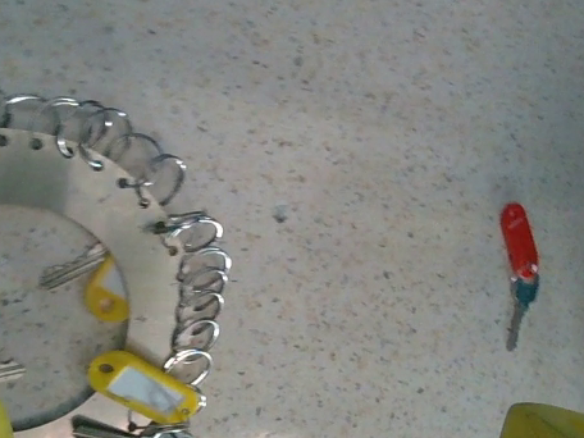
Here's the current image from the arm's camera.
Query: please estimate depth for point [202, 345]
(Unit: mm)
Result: Maybe 218 mm.
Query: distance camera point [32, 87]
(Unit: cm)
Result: That's 17.9 cm.
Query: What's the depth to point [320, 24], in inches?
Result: Approximately 9.5 in.
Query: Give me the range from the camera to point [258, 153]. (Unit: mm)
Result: Looks like 228 mm.
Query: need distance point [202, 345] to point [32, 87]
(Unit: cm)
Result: Roughly 12.6 cm in a straight line.
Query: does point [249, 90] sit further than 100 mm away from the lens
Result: Yes.
